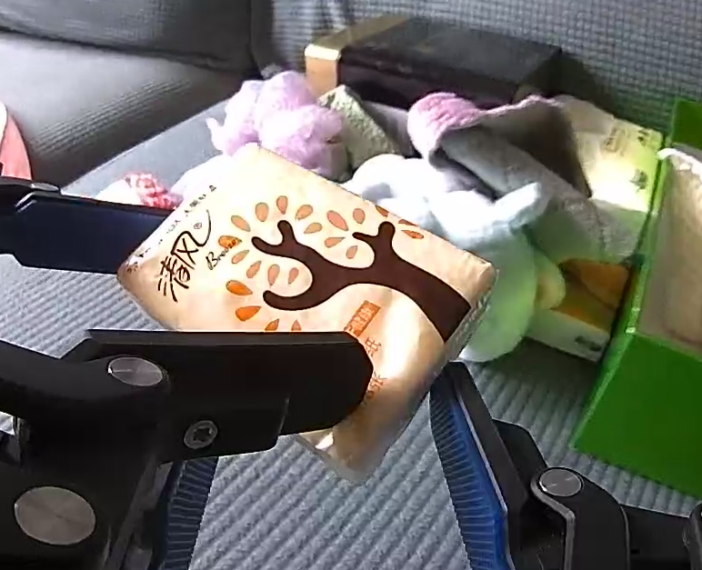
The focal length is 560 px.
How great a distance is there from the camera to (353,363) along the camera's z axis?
94 mm

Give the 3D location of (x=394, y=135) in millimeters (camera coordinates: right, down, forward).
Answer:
(26, -89, 329)

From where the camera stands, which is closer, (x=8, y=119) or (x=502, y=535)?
(x=502, y=535)

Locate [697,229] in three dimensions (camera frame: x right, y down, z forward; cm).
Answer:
(17.8, -2.4, 24.8)

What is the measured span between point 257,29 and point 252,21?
1.0 cm

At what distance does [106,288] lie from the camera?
0.930 ft

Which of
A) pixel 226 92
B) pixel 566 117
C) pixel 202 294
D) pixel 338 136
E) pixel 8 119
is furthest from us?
pixel 226 92

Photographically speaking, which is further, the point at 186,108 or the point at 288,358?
the point at 186,108

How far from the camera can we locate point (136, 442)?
0.205 ft

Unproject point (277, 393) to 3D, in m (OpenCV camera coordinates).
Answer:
(-0.011, 0.017, 0.084)

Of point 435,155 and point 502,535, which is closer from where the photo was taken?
point 502,535

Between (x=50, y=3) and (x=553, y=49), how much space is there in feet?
1.884

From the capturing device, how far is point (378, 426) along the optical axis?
0.101 meters

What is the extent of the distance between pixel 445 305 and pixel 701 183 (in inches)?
8.46

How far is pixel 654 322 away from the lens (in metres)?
0.248

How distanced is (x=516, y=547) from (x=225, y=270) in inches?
3.22

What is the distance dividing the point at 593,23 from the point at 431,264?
321 millimetres

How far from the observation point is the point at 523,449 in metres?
0.087

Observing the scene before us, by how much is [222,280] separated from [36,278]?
0.225 meters

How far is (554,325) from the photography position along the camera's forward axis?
0.244 meters

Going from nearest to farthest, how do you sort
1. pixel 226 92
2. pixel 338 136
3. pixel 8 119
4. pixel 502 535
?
pixel 502 535 < pixel 338 136 < pixel 8 119 < pixel 226 92

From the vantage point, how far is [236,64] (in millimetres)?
535

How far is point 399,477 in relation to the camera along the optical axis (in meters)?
0.205
